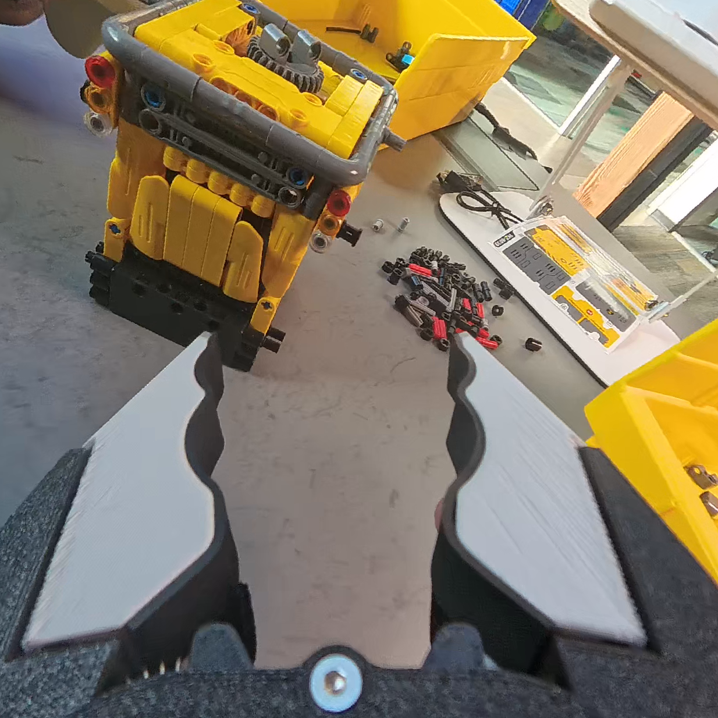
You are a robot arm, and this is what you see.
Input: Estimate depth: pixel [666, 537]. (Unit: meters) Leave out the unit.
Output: 0.074
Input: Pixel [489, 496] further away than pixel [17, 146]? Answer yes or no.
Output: no
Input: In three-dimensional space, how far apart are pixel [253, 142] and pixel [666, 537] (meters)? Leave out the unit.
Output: 0.145
